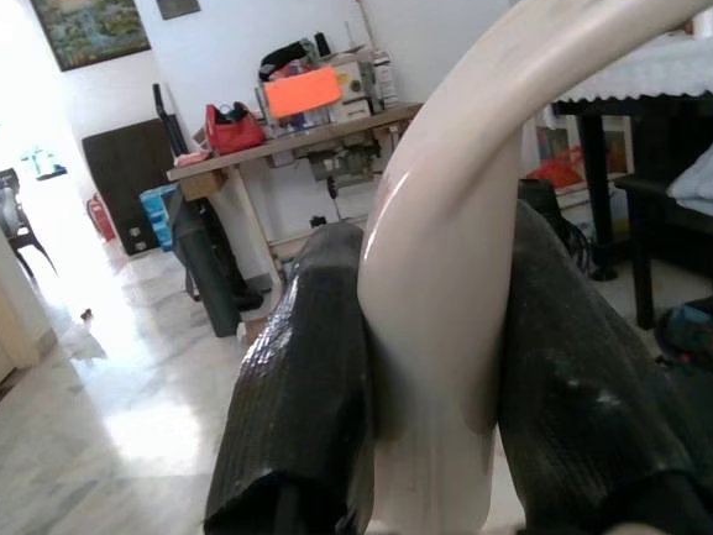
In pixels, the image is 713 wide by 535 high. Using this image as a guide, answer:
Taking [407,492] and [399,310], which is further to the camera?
[407,492]

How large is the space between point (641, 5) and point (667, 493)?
74 millimetres

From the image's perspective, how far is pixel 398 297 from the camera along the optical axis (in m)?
0.061

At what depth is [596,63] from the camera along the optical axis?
76mm

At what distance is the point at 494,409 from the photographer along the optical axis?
0.076 m

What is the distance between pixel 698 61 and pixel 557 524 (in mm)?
1242

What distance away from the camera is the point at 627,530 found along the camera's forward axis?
0.076 m

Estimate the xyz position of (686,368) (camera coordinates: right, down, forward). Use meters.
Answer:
(0.595, 0.183, 0.888)

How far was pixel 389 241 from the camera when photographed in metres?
0.058

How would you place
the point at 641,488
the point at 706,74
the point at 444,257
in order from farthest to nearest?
1. the point at 706,74
2. the point at 641,488
3. the point at 444,257

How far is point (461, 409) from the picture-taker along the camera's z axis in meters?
0.071

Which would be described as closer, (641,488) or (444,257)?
(444,257)

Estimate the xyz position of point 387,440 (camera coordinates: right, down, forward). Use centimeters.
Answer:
(0.5, 2.6, 7.5)

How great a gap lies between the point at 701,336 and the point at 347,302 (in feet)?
3.491

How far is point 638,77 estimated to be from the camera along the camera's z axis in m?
1.196

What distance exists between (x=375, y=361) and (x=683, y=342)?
1050 mm

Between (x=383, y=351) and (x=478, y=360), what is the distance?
0.013m

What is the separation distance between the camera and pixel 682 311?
968mm

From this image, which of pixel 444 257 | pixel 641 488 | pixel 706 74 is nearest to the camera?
pixel 444 257

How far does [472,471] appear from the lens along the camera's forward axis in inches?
3.17

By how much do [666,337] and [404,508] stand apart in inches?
40.88

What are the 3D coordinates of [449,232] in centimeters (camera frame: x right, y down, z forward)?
(1.1, -0.4, 5.7)
